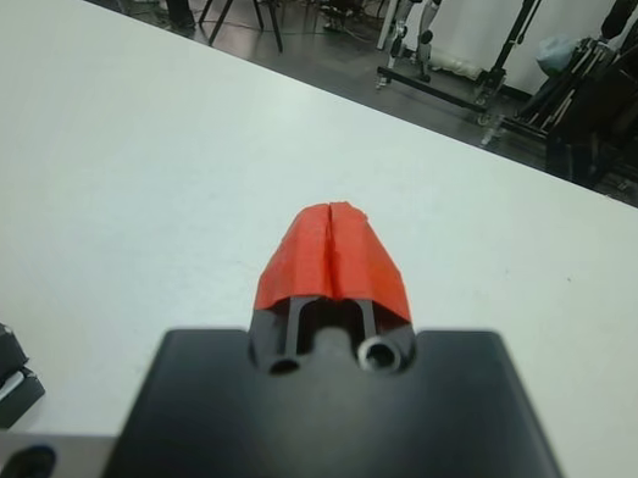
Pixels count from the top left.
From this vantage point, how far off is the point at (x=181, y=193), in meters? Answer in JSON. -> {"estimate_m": 0.333}
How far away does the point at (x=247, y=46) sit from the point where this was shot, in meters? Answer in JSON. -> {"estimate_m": 2.564}
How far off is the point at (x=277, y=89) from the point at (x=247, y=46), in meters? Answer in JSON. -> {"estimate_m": 2.351}
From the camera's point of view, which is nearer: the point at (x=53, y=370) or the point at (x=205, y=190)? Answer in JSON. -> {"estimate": "point at (x=53, y=370)"}
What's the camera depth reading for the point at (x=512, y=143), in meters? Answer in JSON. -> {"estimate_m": 2.143}
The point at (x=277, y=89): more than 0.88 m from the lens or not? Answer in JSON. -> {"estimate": false}
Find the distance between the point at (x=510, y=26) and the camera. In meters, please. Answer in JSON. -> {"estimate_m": 2.476}
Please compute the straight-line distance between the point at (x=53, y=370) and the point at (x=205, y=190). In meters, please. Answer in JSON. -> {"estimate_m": 0.186}
